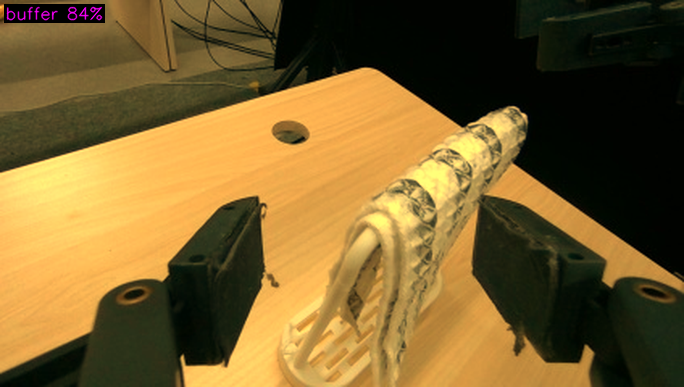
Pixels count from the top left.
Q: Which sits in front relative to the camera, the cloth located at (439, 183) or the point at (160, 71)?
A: the cloth located at (439, 183)
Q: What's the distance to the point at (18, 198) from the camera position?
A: 31.5 centimetres
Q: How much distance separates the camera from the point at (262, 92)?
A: 156.7 centimetres
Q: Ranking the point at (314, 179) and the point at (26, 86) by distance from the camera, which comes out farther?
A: the point at (26, 86)
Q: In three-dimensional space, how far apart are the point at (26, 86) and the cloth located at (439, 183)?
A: 168.9 centimetres
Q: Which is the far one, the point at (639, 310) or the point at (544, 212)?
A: the point at (544, 212)
